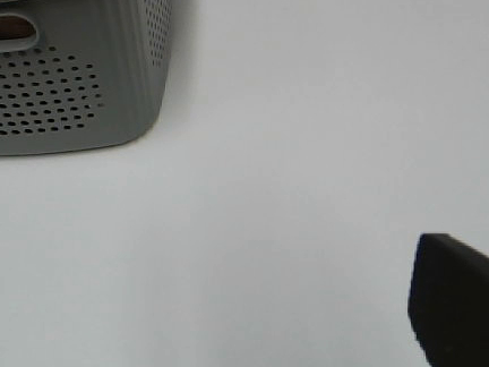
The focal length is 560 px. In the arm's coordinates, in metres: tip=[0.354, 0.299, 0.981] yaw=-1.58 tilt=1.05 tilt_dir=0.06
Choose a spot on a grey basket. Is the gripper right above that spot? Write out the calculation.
Grey basket: pixel (22, 101)
Spot straight below the gripper: below the image
Error right in the image ≈ -0.137 m
Error up in the image ≈ 0.228 m
Image right, in the arm's axes = (cos(yaw), sin(yaw)) = (cos(-1.58), sin(-1.58)) = (-0.009, -1.000)
Image up, in the arm's axes = (-sin(yaw), cos(yaw)) = (1.000, -0.009)
Move = error right · image right + error up · image up = -0.137 · (-0.009, -1.000) + 0.228 · (1.000, -0.009) = (0.229, 0.135) m
New position = tip + move = (0.354, 0.299) + (0.229, 0.135) = (0.583, 0.434) m
Length of the move = √(0.229² + 0.135²) = 0.266 m
Lined up (within 0.02 m)? 0.266 ≥ 0.02, so no
